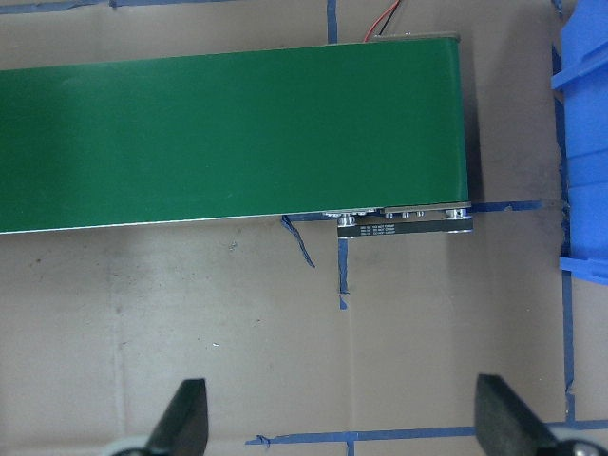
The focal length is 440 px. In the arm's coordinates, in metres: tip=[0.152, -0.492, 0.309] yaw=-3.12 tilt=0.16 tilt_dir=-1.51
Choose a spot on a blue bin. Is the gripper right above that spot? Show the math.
Blue bin: pixel (581, 80)
Going straight down, the gripper lands at: (320, 297)
Gap right in the picture ≈ 0.257 m
Gap up in the picture ≈ 0.211 m
Picture right, in the arm's axes = (cos(yaw), sin(yaw)) = (cos(-3.12), sin(-3.12)) = (-1.000, -0.022)
Picture up, in the arm's axes = (-sin(yaw), cos(yaw)) = (0.022, -1.000)
Move = gap right * picture right + gap up * picture up = 0.257 * (-1.000, -0.022) + 0.211 * (0.022, -1.000) = (-0.252, -0.217) m
Target = tip + move = (0.152, -0.492) + (-0.252, -0.217) = (-0.100, -0.709) m
Length of the move = sqrt((-0.252)^2 + (-0.217)^2) = 0.333 m
Lined up (within 0.02 m)? 0.333 >= 0.02, so no
